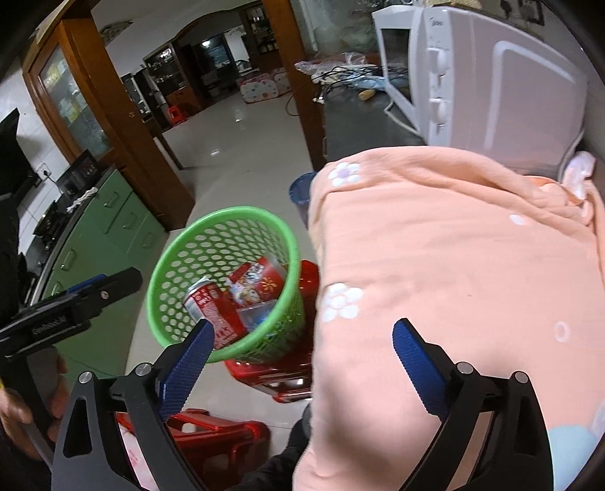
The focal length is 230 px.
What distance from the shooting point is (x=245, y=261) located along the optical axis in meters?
0.49

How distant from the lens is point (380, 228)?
25.0cm

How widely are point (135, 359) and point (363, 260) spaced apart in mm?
1509

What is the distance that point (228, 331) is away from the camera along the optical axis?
0.31 meters

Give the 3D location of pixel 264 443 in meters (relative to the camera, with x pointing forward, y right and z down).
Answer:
(0.725, -0.153, 0.769)

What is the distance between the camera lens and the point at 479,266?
192 millimetres

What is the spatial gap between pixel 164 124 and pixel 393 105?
18.081ft

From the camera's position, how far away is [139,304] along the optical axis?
4.151 ft

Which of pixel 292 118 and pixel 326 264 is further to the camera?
pixel 292 118

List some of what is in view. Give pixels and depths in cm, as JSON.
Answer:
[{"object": "red plastic stool", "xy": [287, 374], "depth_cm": 47.8}]

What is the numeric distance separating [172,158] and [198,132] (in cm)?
123.4

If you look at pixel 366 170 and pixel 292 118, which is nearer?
pixel 366 170

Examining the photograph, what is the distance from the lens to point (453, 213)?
23.6cm

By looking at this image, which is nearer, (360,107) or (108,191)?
(360,107)

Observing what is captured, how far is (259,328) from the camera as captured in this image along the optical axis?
257 millimetres

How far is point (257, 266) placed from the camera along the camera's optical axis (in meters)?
0.38

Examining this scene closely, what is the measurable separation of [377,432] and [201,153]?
2.98 meters

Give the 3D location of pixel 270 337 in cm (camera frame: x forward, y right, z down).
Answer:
(32.8, -4.6, 11.9)
